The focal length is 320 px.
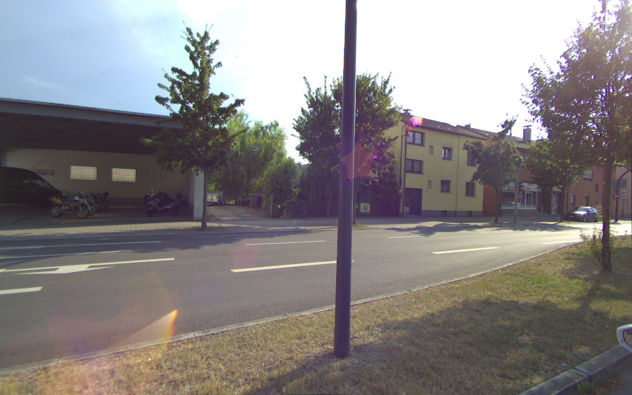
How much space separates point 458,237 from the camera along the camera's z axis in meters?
13.1

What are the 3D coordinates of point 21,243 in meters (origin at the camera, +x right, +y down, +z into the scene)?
(-8.52, 1.19, 9.29)

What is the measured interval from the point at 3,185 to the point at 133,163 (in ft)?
38.7

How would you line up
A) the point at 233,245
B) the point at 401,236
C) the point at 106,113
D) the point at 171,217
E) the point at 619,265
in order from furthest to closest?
1. the point at 171,217
2. the point at 106,113
3. the point at 401,236
4. the point at 233,245
5. the point at 619,265

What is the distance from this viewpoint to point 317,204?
72.5 feet

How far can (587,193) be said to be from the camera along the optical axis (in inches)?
1651

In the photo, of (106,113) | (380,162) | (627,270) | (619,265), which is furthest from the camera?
(380,162)

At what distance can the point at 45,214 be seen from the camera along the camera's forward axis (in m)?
17.0

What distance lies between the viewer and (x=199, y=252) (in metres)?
8.23

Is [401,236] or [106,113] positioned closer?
[401,236]

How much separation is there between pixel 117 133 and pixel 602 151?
84.1ft

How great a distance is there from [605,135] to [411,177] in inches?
767

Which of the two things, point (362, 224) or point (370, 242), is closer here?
point (370, 242)

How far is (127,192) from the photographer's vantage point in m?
32.4

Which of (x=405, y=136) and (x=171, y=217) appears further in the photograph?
(x=405, y=136)

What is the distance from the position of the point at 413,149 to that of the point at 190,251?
21.3 meters

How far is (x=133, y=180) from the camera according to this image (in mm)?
32578

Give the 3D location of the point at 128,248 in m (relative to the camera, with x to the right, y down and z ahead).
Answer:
(-5.13, 1.25, 8.76)

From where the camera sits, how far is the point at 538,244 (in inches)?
441

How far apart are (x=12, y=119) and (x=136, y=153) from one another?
16288 millimetres

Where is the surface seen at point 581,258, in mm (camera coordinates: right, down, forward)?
(6343, 1352, 7816)

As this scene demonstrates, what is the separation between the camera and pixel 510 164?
24236mm

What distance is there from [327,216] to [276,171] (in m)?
5.07
